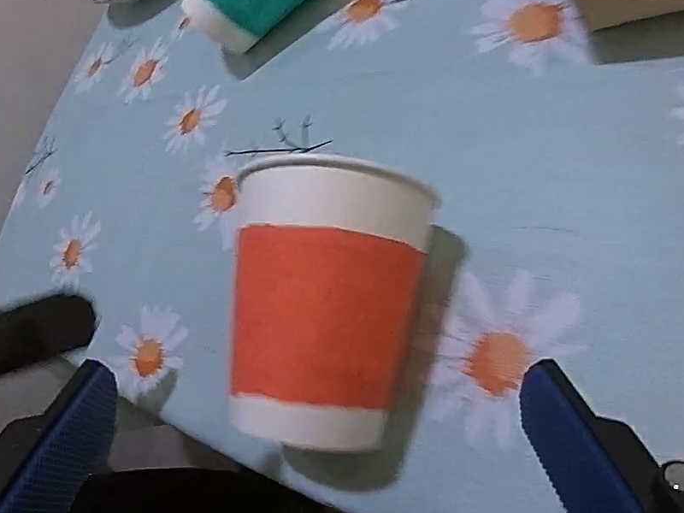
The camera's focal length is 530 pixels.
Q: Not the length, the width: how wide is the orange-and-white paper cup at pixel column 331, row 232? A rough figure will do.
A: 6 centimeters
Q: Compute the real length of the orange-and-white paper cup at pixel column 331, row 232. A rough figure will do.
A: 9 centimeters
